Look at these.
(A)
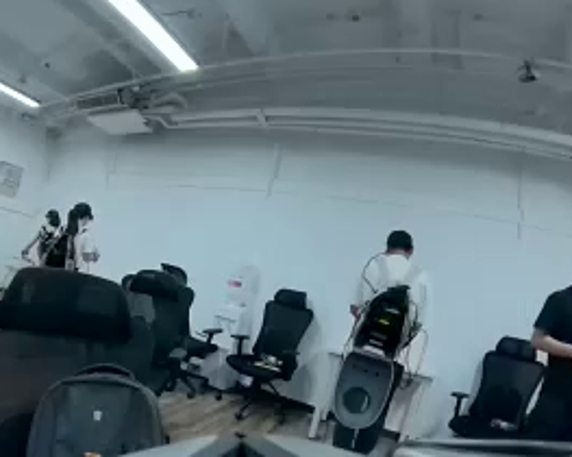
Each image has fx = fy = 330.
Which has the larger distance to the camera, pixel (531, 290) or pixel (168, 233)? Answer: pixel (168, 233)
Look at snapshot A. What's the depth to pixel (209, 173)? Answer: 13.9 feet
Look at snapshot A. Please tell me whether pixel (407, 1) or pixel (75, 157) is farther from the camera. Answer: pixel (75, 157)
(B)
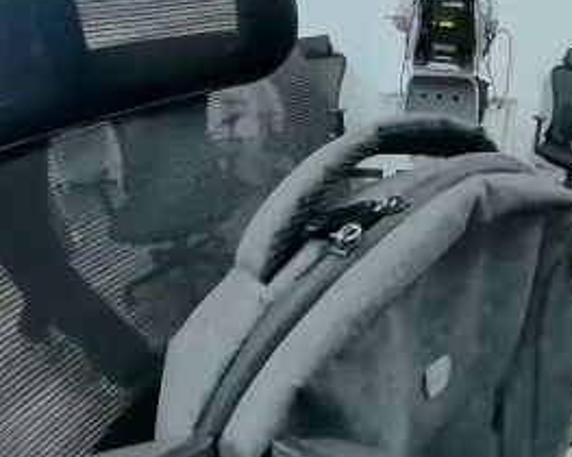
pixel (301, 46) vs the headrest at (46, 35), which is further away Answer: pixel (301, 46)
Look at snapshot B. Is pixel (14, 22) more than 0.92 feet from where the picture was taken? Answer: no
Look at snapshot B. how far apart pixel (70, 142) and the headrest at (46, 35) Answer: 0.3 feet
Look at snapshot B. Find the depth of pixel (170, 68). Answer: 0.8 feet
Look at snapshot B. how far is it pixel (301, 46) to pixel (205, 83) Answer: 8.6 feet
